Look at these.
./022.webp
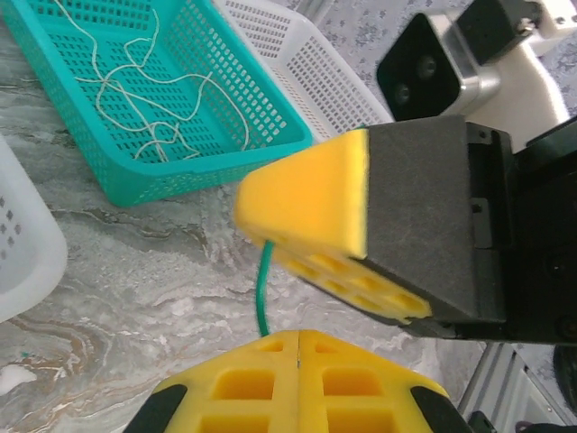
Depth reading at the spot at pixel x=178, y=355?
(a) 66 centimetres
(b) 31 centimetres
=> b
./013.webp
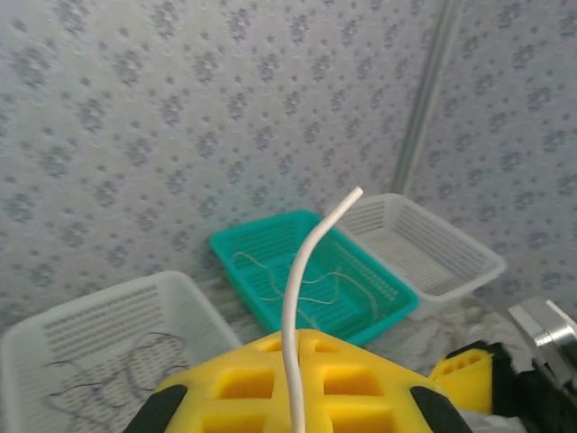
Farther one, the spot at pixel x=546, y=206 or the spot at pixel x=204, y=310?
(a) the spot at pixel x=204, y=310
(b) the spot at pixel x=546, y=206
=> b
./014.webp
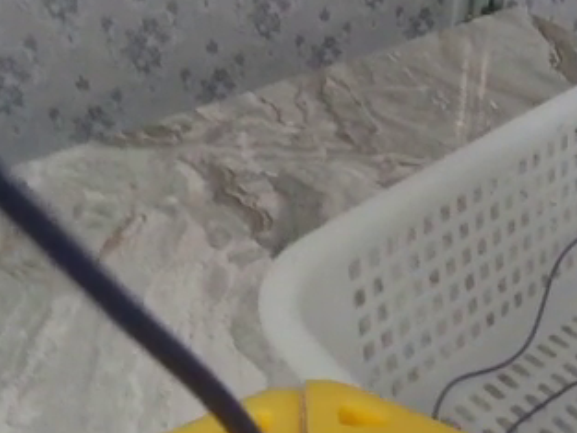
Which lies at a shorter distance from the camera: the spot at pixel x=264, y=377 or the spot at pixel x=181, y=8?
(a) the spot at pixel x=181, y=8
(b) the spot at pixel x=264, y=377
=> b
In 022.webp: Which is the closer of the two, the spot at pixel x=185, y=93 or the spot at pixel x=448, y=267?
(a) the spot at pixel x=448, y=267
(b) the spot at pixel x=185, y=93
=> a
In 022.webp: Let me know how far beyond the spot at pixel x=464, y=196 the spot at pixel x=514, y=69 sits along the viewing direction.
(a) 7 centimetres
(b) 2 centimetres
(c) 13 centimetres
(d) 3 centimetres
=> d
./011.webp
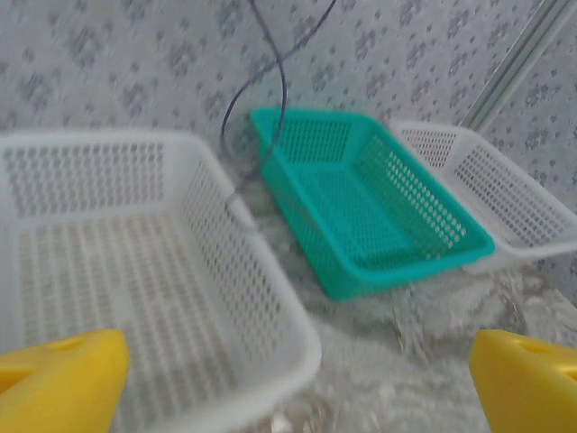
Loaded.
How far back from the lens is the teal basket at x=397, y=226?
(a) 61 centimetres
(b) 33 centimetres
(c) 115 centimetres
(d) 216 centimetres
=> a
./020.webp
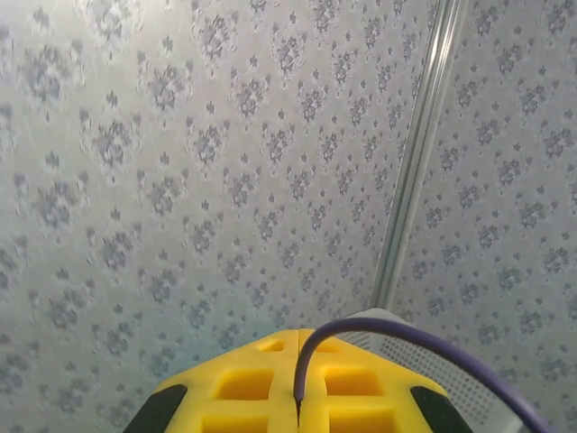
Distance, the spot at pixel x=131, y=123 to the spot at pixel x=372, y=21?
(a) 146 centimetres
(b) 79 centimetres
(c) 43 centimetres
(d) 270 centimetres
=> c
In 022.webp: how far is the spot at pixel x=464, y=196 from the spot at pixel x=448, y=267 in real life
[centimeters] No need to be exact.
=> 2 centimetres
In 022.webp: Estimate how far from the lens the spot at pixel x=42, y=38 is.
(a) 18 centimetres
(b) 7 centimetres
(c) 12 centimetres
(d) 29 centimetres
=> d
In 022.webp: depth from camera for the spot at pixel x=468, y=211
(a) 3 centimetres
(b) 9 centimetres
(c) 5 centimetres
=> b
